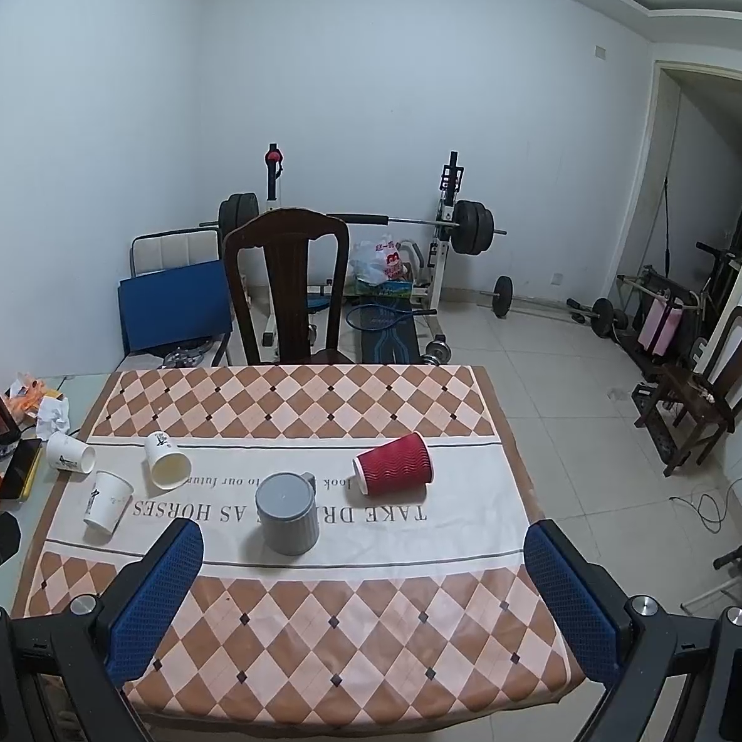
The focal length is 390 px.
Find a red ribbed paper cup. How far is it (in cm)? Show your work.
Pixel: (395, 472)
Edges: (357, 478), (429, 456)
Span in pixels = √((429 - 357)² + (478 - 456)²) = 75 px
Physical span ≈ 11.4 cm
Depth = focal length · physical span / span in pixels = 390 · 11.4 / 75 = 59.3 cm
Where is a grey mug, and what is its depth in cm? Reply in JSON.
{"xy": [288, 512], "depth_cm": 47.1}
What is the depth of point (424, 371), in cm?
85.4
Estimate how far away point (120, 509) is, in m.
0.519
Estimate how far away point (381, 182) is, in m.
2.074
